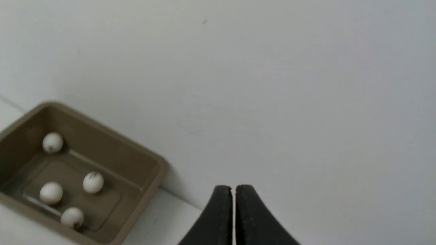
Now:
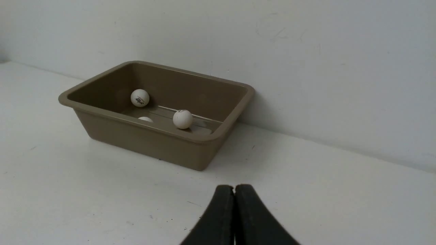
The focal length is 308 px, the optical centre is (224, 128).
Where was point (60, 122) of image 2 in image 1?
hidden
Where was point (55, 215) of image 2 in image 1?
out of view
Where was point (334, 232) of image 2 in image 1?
hidden
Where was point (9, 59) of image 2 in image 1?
out of view
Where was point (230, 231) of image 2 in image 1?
on the gripper
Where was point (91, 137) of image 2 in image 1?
hidden
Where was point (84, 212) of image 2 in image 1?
out of view
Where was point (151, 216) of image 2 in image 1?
out of view
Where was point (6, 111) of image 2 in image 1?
out of view
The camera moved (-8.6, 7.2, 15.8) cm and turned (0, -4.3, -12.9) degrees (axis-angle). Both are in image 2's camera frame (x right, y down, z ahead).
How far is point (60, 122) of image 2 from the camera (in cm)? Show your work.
Match in image 1: hidden, so can't triangulate
Estimated depth ~ 55.0 cm
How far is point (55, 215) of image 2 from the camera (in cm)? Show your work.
Match in image 1: out of view, so can't triangulate
Estimated depth ~ 39.2 cm
